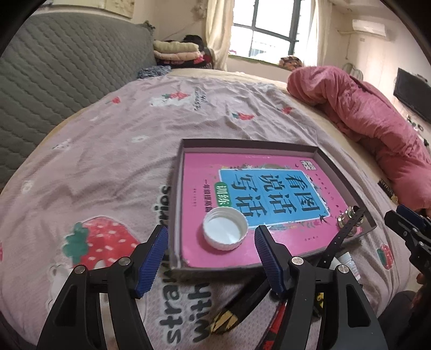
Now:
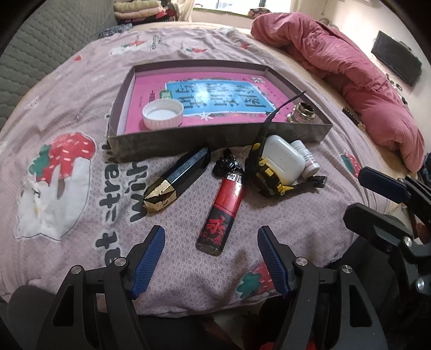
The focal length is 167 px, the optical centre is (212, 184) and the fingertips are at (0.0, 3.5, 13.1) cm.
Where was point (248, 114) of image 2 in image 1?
[305, 223]
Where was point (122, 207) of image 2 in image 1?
[186, 332]
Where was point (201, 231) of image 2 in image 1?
[256, 349]
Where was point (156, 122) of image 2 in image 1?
[221, 244]
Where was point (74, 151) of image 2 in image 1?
[120, 251]
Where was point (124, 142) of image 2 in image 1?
[189, 273]
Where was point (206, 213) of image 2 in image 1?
[262, 333]
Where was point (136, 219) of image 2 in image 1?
[199, 340]
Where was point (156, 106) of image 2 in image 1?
[216, 214]
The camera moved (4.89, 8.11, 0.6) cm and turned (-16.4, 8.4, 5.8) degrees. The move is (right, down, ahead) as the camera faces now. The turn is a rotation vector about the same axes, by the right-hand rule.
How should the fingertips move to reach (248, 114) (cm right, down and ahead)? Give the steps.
In image 1: (305, 223)
Lens distortion: too large to triangulate
Estimated depth ≈ 21.9 cm
Right of the camera ≈ 5.1 cm
Down from the camera ≈ -10.0 cm
From the fingertips = (right, down, depth) - fingertips = (5.1, -10.0, 21.9) - (0.0, 3.5, 13.1) = (5.1, -13.5, 8.8) cm
Between the fingers? no
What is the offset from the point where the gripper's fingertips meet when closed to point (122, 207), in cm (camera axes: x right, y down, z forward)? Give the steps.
In image 1: (186, 332)
Lens distortion: too large to triangulate
Estimated depth ≈ 13.2 cm
Right of the camera ≈ -8.1 cm
Down from the camera ≈ 2.0 cm
From the fingertips = (right, down, depth) - fingertips = (-8.1, 2.0, 13.2) - (0.0, 3.5, 13.1) = (-8.1, -1.5, 0.1) cm
Between the fingers? no
